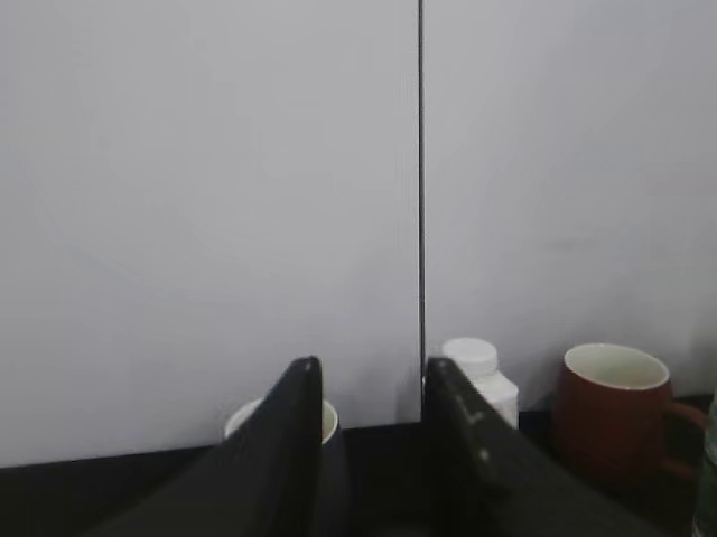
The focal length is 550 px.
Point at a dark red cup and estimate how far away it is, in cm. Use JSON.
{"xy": [613, 397], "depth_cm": 42.3}
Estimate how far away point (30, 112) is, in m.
0.418
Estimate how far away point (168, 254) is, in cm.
46.0
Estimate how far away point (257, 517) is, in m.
0.063
